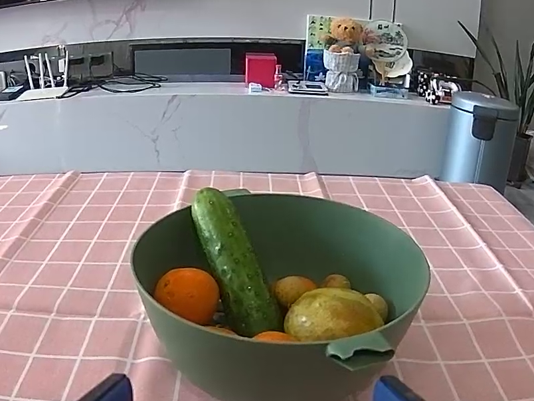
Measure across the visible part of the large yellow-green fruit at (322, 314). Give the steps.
Actual size ≈ 5.7 cm
Opposite edges: (287, 314), (378, 314)
Size in the image = 378 - 287 = 91 px
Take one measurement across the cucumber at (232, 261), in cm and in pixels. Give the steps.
Actual size ≈ 3.2 cm
Opposite edges: (211, 269), (255, 254)
Size in the image = √((255 - 211)² + (269 - 254)²) = 46 px
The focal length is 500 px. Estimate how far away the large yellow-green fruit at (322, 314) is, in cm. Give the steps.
Depth = focal length · actual size / size in the image = 500 · 5.7 / 91 = 31.3 cm
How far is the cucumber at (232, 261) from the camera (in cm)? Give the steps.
Depth = focal length · actual size / size in the image = 500 · 3.2 / 46 = 34.8 cm
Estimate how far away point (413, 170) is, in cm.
186.6
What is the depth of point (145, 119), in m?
1.750
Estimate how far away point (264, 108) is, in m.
1.743
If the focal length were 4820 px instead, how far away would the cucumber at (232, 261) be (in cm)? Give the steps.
Depth = focal length · actual size / size in the image = 4820 · 3.2 / 46 = 335.3 cm
